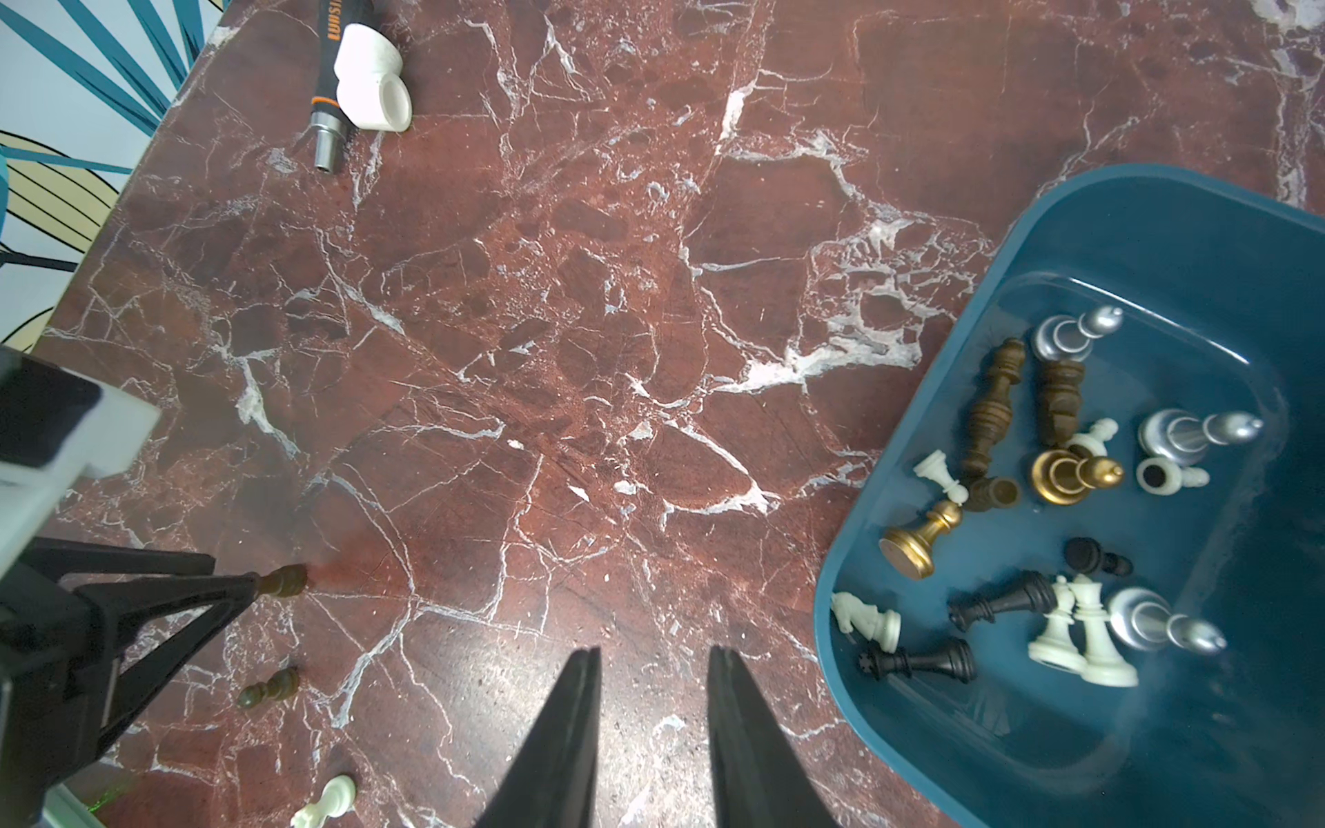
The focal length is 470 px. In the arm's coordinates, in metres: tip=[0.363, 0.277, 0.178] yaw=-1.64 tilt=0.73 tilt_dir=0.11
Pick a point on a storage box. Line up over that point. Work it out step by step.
Storage box: pixel (1148, 216)
Spot straight below the gripper: (698, 588)
Gap right in the picture ≈ 0.202 m
Gap up in the picture ≈ 0.153 m
Picture right, in the arm's axes = (cos(yaw), sin(yaw)) = (cos(-1.64), sin(-1.64)) = (-0.069, -0.998)
Picture up, in the arm's axes = (-sin(yaw), cos(yaw)) = (0.998, -0.069)
Move = gap right * picture right + gap up * picture up = 0.202 * (-0.069, -0.998) + 0.153 * (0.998, -0.069) = (0.139, -0.212) m
New position = tip + move = (0.363, 0.277) + (0.139, -0.212) = (0.502, 0.065) m
Length of the move = sqrt(0.139^2 + (-0.212)^2) = 0.254 m
Lined up already (within 0.02 m)? 0.254 >= 0.02, so no
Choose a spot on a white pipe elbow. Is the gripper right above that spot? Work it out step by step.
White pipe elbow: pixel (374, 80)
Spot straight below the gripper: (698, 588)
Gap right in the picture ≈ -0.211 m
Gap up in the picture ≈ 0.303 m
Picture right, in the arm's axes = (cos(yaw), sin(yaw)) = (cos(-1.64), sin(-1.64)) = (-0.069, -0.998)
Picture up, in the arm's axes = (-sin(yaw), cos(yaw)) = (0.998, -0.069)
Move = gap right * picture right + gap up * picture up = -0.211 * (-0.069, -0.998) + 0.303 * (0.998, -0.069) = (0.317, 0.190) m
New position = tip + move = (0.363, 0.277) + (0.317, 0.190) = (0.680, 0.467) m
Length of the move = sqrt(0.317^2 + 0.190^2) = 0.370 m
Lined up (within 0.02 m)? 0.370 >= 0.02, so no
